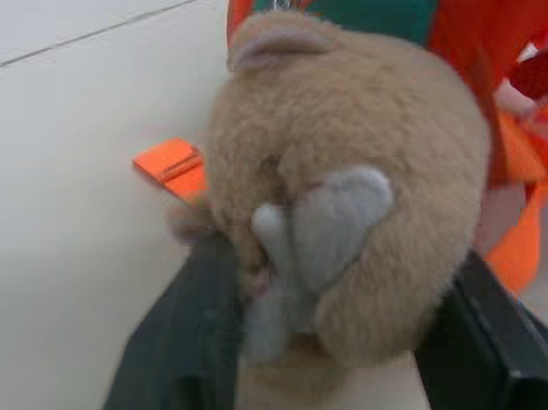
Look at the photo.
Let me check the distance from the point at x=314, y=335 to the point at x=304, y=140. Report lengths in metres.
~0.038m
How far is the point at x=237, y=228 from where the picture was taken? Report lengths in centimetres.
I'd say 8.3cm.
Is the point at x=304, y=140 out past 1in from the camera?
yes
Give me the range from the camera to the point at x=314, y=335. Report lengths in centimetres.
8.5cm, roughly.
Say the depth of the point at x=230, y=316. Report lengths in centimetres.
It's roughly 7.1cm from the lens.
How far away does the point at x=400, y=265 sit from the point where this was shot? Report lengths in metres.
It's 0.069m away.
